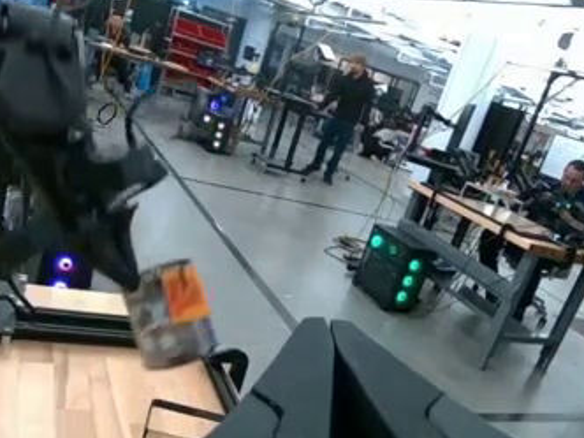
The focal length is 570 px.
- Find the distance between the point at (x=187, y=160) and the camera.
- Around 5685 mm
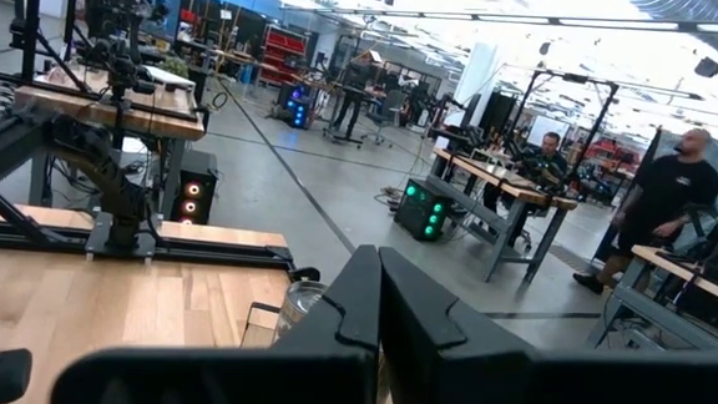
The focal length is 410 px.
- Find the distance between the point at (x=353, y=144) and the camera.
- Around 6214 mm
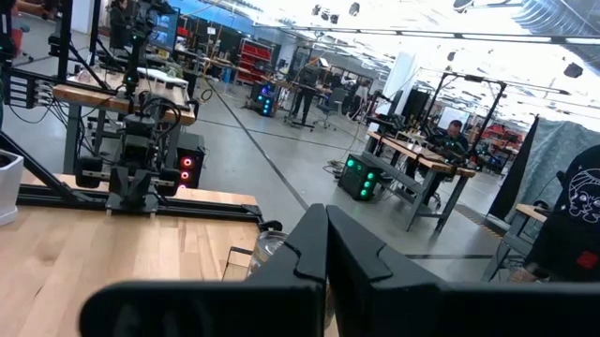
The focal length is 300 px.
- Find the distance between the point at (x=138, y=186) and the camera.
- Around 618 mm
